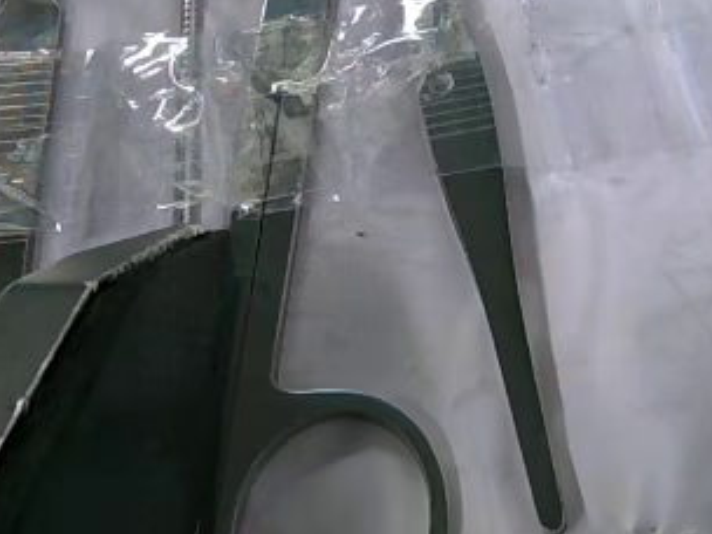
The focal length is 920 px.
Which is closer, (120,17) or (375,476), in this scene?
(375,476)

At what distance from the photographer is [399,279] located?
0.347ft

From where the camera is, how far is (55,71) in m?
0.132

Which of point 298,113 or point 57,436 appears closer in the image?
point 57,436

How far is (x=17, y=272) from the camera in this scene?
114mm

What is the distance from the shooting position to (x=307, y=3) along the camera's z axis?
13.1 cm

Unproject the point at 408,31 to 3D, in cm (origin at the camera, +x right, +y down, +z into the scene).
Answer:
(0.7, -3.3, 12.5)

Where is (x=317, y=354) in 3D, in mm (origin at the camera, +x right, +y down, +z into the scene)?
(-4, 9, 103)

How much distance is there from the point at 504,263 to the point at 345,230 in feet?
0.064

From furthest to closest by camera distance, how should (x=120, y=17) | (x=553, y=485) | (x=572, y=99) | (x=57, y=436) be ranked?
(x=120, y=17) → (x=572, y=99) → (x=553, y=485) → (x=57, y=436)

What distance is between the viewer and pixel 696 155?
0.108 metres

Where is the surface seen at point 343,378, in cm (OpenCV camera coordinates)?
(-0.1, 1.2, 10.1)

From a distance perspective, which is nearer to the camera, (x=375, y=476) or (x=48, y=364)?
(x=48, y=364)

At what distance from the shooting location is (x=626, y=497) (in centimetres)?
9.0

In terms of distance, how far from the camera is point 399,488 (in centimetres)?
9.4

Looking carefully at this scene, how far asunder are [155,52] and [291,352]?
0.052 metres

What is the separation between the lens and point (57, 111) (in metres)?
0.128

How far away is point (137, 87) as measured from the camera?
0.419 ft

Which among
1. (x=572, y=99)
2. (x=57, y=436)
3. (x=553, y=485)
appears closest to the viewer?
(x=57, y=436)

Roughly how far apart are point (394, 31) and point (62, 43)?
4.9 centimetres

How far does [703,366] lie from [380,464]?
0.035 metres

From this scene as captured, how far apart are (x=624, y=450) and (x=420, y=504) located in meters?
0.021
